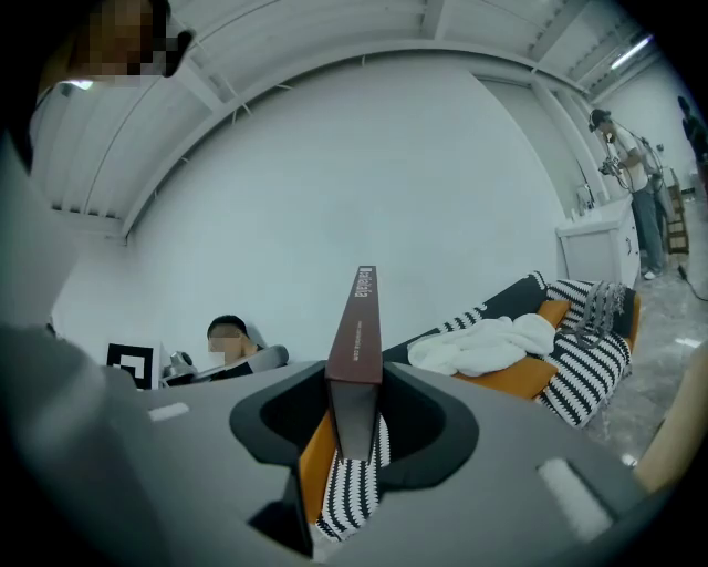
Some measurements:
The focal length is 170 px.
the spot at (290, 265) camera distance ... 88.3 centimetres
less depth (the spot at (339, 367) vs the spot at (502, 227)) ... The spot at (339, 367)
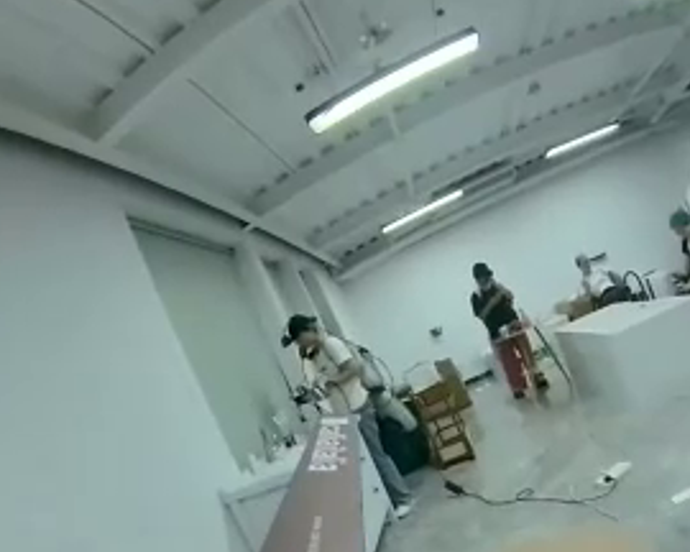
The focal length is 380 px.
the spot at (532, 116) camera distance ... 449.8 centimetres
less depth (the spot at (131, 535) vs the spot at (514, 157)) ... The spot at (131, 535)
